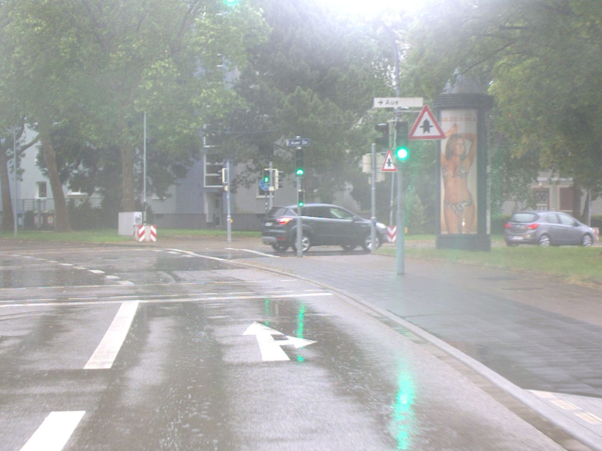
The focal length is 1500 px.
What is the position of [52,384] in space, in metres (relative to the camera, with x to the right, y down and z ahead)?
(-2.19, 1.40, 13.26)

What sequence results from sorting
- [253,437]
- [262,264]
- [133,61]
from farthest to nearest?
1. [133,61]
2. [262,264]
3. [253,437]

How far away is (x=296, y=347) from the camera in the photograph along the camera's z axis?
53.5 ft

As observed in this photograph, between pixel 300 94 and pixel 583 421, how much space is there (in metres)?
58.6

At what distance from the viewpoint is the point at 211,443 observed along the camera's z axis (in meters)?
9.62

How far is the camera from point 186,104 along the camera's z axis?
7133 cm

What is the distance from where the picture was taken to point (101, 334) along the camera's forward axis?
17595 mm

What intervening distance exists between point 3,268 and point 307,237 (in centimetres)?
1485

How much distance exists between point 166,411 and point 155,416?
30 centimetres

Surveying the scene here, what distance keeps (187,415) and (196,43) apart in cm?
6718

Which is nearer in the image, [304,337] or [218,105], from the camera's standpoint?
[304,337]

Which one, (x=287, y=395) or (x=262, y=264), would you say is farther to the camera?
(x=262, y=264)

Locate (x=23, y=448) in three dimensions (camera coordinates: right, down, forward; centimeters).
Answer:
(-177, 141, 958)

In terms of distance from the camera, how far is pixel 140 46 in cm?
6713

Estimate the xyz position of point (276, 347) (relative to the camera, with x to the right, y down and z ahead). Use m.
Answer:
(-0.27, 1.31, 16.21)

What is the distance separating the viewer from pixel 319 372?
45.2 feet

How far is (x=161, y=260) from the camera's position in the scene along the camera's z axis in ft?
219

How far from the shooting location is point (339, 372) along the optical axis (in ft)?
45.2

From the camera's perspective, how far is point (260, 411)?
36.9ft

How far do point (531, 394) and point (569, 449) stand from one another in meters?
2.65

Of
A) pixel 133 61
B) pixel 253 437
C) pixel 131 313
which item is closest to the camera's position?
pixel 253 437

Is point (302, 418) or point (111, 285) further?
point (111, 285)

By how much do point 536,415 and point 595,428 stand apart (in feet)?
2.95
